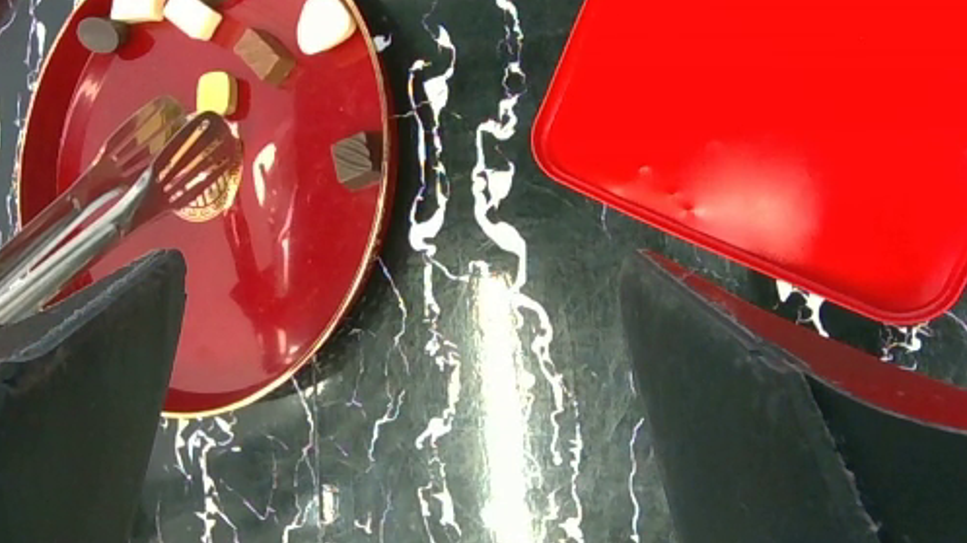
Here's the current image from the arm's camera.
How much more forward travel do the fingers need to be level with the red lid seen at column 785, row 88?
15.6 centimeters

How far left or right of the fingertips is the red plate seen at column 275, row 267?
7.4 centimeters left

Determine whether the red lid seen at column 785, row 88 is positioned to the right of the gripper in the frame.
Yes

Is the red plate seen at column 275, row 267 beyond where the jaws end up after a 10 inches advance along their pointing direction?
No

